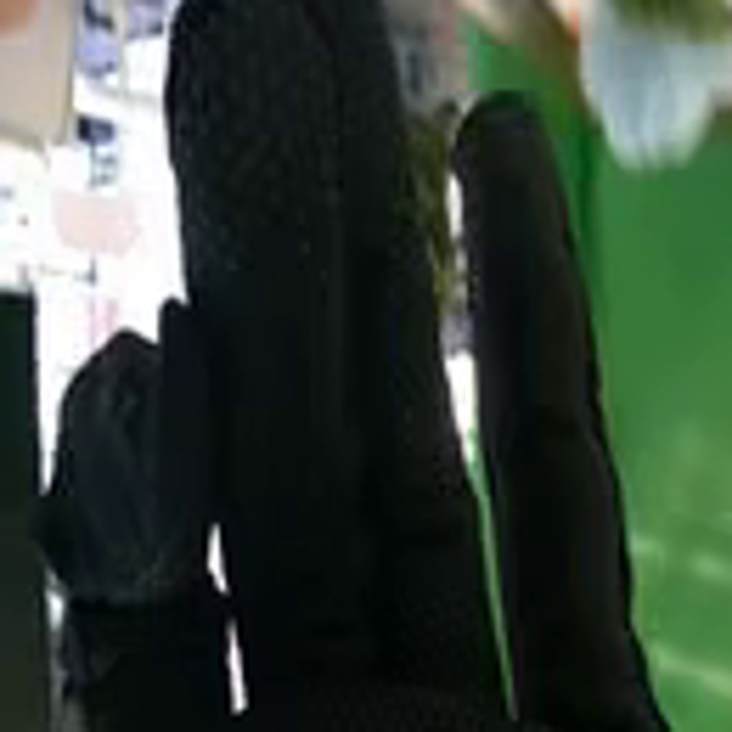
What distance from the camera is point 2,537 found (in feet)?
2.596

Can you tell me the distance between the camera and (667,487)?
43.15 inches

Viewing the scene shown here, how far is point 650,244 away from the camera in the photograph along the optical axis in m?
1.125

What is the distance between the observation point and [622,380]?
1.145m

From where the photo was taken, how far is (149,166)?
11.177 feet

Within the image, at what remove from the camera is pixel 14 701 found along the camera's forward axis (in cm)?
81.9

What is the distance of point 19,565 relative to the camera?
81.3cm
